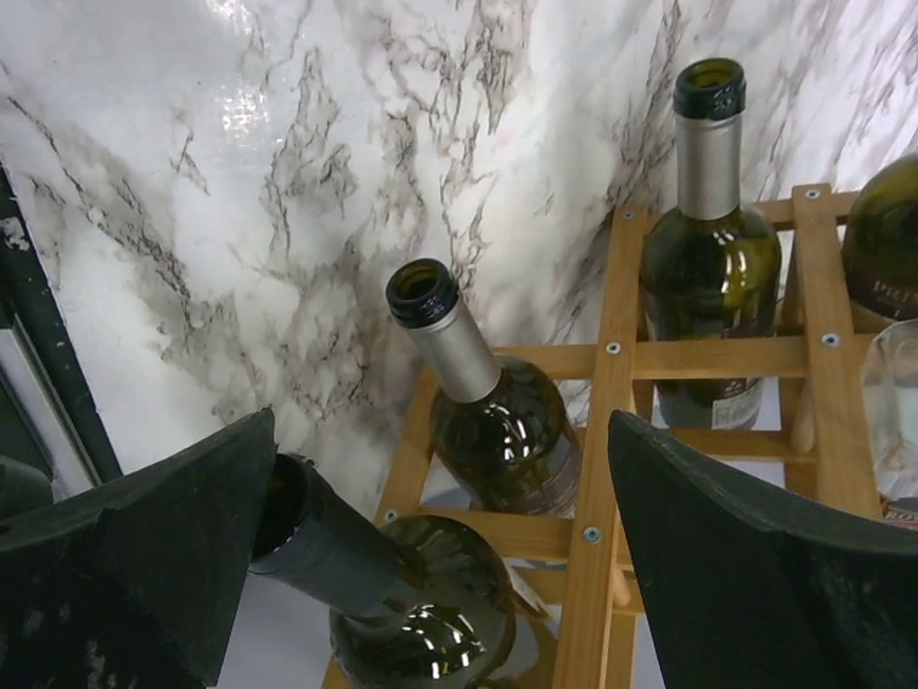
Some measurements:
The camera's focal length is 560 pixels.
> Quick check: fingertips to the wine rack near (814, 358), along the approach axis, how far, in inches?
The wine rack near (814, 358) is 3.5 in ahead.
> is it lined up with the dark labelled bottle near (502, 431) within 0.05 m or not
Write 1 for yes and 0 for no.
0
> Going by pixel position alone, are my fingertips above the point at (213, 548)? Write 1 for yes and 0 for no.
1.
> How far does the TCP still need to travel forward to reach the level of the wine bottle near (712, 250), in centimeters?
Approx. 14.5 cm.
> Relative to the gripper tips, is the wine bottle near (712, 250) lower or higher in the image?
The wine bottle near (712, 250) is higher in the image.
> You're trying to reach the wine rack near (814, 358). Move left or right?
Hmm, right.
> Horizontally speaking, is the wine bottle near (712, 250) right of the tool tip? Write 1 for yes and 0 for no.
1
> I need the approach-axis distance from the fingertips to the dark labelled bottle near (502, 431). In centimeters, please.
Around 6.6 cm to go.
